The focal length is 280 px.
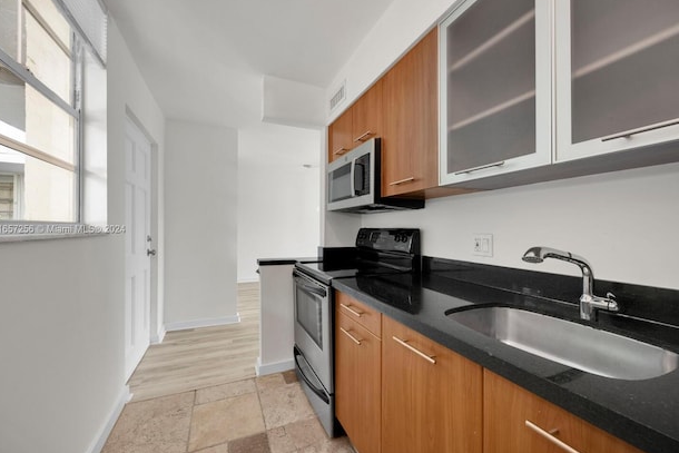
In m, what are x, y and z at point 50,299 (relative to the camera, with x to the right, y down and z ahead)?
(-1.16, 0.30, 1.14)

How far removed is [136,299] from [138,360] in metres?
0.54

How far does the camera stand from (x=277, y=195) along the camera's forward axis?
6113 mm

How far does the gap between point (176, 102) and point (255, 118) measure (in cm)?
77

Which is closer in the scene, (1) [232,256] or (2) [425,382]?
(2) [425,382]

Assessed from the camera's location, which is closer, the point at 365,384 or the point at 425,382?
the point at 425,382

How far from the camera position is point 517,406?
0.62m

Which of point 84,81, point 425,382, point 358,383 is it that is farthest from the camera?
point 84,81

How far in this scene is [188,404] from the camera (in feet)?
6.23

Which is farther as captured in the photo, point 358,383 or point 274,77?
point 274,77

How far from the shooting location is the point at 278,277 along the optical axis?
2345 mm

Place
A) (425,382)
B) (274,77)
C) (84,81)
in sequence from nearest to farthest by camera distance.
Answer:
(425,382)
(84,81)
(274,77)

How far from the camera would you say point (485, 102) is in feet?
3.57

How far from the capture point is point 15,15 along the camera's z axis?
1.08m

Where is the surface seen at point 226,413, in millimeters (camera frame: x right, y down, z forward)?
(-728, 1210, 1812)

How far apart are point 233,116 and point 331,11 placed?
1.88 metres

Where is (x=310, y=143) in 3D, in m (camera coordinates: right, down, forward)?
(-0.43, -1.24, 4.21)

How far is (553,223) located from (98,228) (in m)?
2.23

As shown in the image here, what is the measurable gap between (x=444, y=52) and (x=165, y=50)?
193 cm

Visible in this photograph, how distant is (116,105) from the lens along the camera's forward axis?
5.91ft

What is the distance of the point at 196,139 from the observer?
132 inches

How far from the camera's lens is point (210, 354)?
8.66 ft

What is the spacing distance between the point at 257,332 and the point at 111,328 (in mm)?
1668
